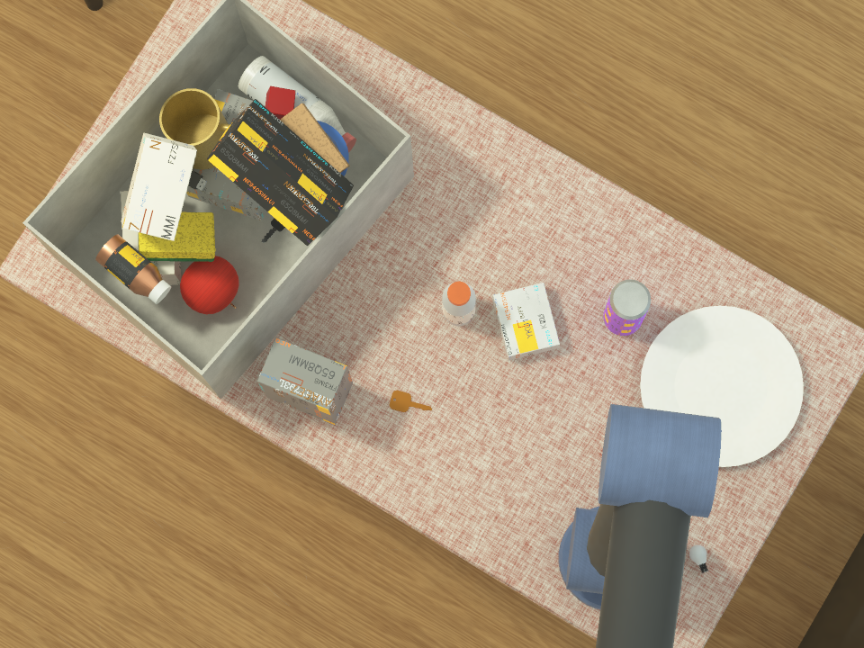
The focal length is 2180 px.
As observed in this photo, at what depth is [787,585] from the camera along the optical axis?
350.7cm

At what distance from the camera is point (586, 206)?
116.63 inches

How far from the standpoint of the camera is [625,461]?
7.255 feet

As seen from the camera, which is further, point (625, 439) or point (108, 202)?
point (108, 202)

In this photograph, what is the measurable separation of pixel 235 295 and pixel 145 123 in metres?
0.256

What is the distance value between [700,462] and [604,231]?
2.599 feet

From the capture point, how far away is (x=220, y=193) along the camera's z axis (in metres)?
2.893

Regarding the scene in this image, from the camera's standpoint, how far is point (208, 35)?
2828 mm

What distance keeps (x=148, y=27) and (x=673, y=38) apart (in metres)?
0.884

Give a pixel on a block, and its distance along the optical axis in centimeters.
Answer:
(280, 101), 282.4 centimeters

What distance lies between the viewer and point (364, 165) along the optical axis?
117.04 inches

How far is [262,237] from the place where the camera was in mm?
2958

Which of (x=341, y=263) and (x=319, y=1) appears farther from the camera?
(x=319, y=1)

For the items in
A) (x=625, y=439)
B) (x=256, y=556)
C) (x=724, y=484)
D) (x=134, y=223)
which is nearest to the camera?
(x=625, y=439)

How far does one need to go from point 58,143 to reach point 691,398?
128.0 cm

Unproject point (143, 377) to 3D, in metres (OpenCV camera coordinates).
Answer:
(-0.473, 0.088, 3.577)

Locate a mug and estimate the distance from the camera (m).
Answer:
[193, 122], 2.906 m

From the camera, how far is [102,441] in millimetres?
3560

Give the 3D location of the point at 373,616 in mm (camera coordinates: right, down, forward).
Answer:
(-93, 471, 3507)
